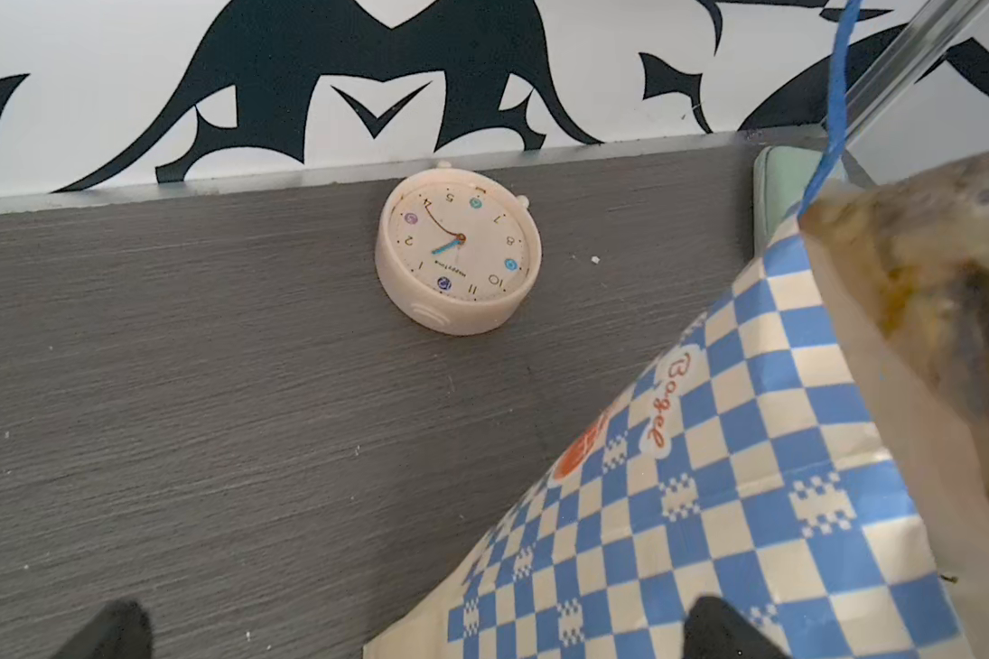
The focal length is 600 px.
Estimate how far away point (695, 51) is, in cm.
58.2
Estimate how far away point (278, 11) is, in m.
0.417
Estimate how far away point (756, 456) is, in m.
0.168
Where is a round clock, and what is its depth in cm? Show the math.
Position in the image: (457, 237)
Edges: (379, 225), (534, 279)
Size in the image = sqrt((534 - 379)**2 + (279 - 225)**2) = 164 px
True size ~ 12.2 cm
Depth = focal length * true size / size in the image = 600 * 12.2 / 164 = 44.6 cm
